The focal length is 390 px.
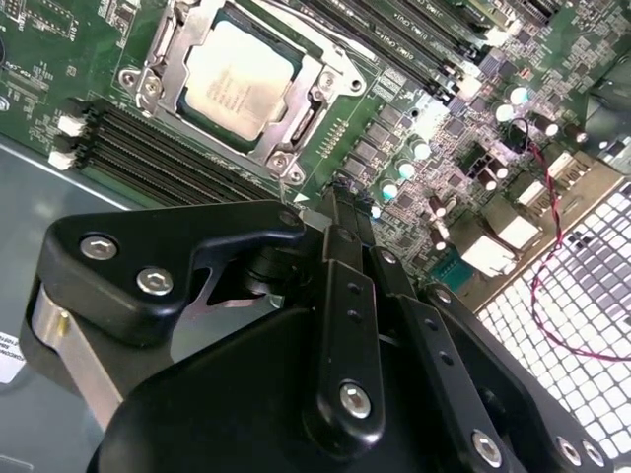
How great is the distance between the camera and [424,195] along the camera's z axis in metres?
0.214

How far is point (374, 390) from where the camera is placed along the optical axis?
0.217ft

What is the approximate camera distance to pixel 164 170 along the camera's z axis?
211mm

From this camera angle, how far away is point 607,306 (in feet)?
0.486

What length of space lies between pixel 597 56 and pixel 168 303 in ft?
0.689

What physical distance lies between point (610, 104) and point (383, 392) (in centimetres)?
19.0

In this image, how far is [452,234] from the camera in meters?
0.223

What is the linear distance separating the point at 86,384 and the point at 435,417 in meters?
0.062

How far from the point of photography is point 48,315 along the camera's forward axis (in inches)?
2.87

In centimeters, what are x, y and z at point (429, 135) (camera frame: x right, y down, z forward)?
(5.8, -5.0, 19.7)

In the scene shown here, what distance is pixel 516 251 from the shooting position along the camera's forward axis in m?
0.199

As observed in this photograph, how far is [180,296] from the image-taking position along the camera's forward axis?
0.236 feet

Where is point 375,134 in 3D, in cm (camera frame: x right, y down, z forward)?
(3.0, -4.9, 19.0)

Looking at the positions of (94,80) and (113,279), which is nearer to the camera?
(113,279)

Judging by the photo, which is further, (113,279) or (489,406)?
(489,406)

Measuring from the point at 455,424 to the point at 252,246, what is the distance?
61mm

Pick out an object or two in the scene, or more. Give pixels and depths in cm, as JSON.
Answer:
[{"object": "cpu", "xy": [240, 78], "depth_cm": 17.8}]

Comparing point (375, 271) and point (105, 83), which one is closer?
point (375, 271)
